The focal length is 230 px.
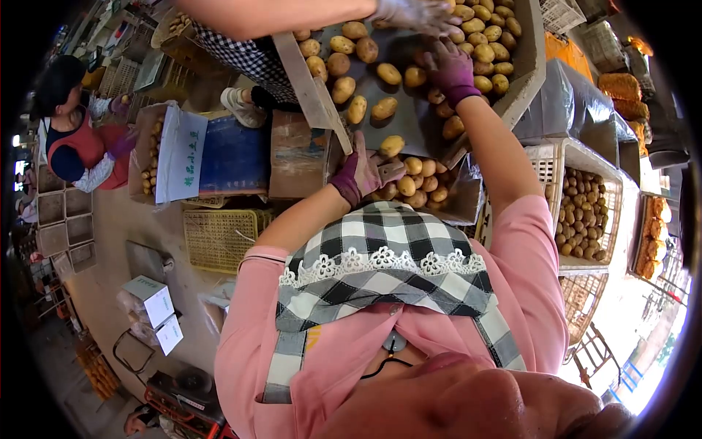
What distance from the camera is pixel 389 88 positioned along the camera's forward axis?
0.428 metres

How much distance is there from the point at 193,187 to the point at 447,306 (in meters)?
1.124

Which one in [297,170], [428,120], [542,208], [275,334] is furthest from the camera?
[297,170]

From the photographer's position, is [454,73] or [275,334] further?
[454,73]

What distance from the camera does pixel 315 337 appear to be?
174 mm

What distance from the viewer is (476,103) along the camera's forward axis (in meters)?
0.288

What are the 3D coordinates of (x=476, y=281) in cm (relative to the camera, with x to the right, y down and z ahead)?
(12.6, 6.2, 19.8)

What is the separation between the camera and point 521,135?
1.907 feet

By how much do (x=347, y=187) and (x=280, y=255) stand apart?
0.169m

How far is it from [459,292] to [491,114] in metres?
0.277

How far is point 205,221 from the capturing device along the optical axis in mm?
1070

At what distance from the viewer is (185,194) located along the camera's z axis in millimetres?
828

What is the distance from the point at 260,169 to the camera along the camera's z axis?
88.9 centimetres

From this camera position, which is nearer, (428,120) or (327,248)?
(327,248)

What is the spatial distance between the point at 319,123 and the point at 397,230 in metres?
0.222

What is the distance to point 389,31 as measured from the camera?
36.0 centimetres

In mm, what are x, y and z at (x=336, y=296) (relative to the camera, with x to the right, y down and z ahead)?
(-14, 69, 196)

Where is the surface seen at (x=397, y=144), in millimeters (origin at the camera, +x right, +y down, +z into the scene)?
(95, -157, 452)

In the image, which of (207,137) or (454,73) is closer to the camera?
(454,73)

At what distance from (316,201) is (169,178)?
78.1cm

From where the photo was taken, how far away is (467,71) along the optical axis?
0.977 feet

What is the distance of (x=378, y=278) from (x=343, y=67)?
1.335 ft

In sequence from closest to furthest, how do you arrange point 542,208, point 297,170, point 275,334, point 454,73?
point 275,334 < point 542,208 < point 454,73 < point 297,170
